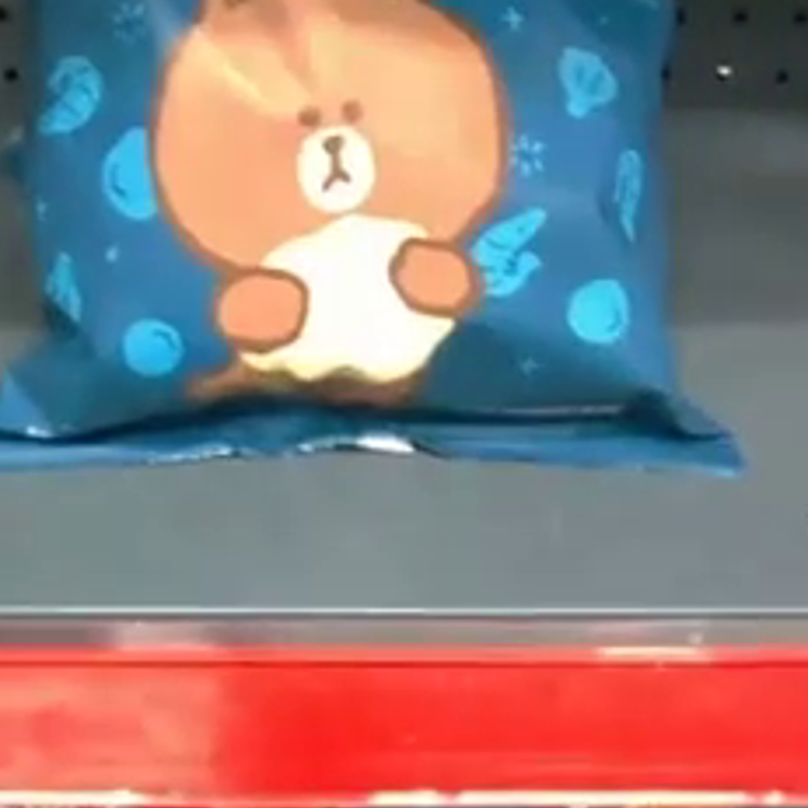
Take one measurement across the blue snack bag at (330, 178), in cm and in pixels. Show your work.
Actual size: about 16.7 cm
Edges: (22, 178), (659, 178)
Size in the image = 659 - 22 = 637 px
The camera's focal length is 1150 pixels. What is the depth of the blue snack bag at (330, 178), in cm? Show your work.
Distance = focal length * actual size / size in the image = 1150 * 16.7 / 637 = 30.1 cm
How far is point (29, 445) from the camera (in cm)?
31.8
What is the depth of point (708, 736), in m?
0.289
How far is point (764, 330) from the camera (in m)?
0.378
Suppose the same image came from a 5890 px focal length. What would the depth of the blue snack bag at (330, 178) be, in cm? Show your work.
Distance = focal length * actual size / size in the image = 5890 * 16.7 / 637 = 154.4 cm
